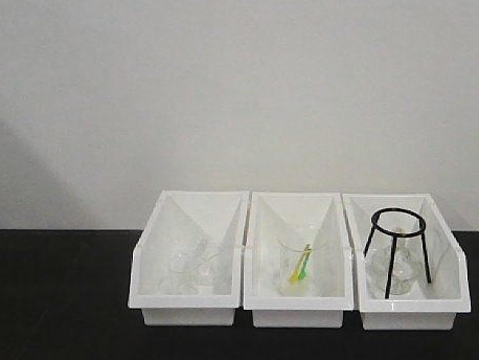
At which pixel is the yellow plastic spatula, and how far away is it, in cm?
(294, 276), 83.3 cm
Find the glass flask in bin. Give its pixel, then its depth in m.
(403, 280), 0.831 m
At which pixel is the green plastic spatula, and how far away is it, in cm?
(303, 272), 83.7 cm
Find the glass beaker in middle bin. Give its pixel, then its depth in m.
(300, 271), 0.819 m
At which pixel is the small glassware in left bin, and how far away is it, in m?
(194, 272), 0.828 m
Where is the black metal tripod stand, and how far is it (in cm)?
(374, 227), 90.2 cm
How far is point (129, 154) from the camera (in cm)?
93.6
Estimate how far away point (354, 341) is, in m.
0.738
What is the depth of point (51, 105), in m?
0.911
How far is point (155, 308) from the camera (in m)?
0.726
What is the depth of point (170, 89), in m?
0.881
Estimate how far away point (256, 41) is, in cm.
85.6
